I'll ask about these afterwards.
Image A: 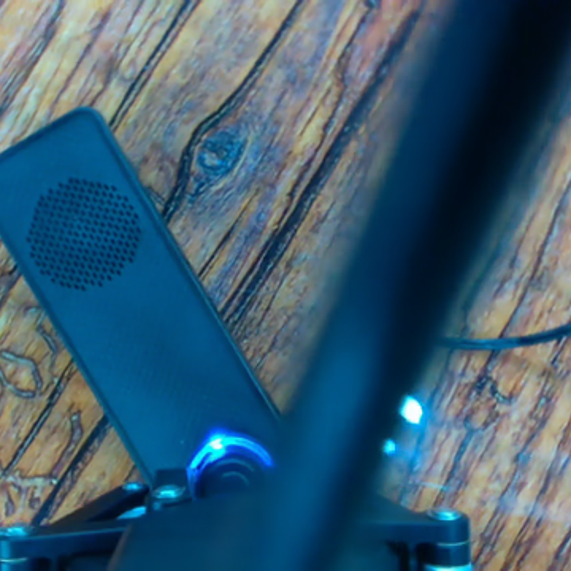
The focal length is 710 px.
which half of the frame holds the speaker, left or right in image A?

left

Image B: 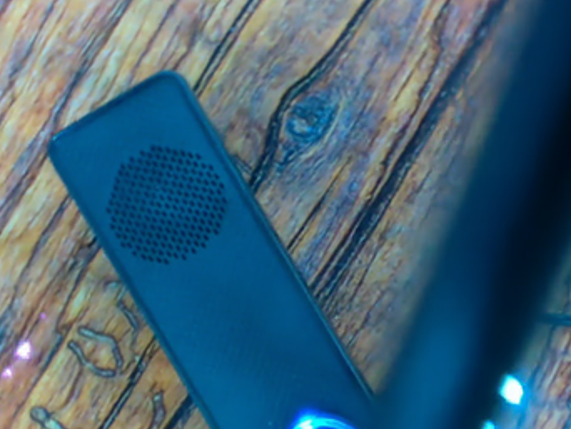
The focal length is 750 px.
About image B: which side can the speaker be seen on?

left

